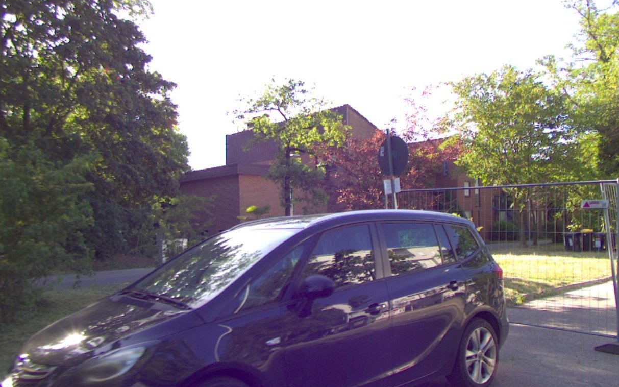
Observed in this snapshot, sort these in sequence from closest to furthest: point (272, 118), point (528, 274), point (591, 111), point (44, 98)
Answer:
point (528, 274) → point (272, 118) → point (44, 98) → point (591, 111)

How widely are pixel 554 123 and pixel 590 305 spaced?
23.9 m

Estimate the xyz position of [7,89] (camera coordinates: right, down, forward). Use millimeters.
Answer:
(-9854, -3256, 16371)

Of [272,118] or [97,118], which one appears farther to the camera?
[97,118]

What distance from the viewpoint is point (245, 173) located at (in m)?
28.0

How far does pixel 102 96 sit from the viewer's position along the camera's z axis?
56.3 ft

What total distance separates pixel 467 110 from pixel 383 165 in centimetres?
2211

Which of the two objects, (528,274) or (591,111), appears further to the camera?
(591,111)

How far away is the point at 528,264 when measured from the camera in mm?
16380

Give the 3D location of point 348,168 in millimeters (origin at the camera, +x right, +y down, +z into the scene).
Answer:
(899, -543, 11691)

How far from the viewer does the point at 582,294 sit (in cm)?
1062

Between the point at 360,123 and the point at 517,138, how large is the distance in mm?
9255

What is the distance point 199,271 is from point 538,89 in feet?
79.8

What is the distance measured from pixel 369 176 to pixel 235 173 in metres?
17.2

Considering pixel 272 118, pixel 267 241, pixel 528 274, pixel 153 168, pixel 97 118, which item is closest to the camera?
pixel 267 241

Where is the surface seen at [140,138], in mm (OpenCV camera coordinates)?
(-7614, -2393, 22651)

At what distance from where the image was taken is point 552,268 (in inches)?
600

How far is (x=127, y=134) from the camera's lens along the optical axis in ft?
62.4

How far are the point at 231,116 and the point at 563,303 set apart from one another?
9.21 m

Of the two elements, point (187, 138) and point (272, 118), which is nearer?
point (272, 118)

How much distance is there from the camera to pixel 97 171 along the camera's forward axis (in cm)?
1971

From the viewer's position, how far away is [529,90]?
84.3ft

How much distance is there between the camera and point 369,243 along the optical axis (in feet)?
13.8
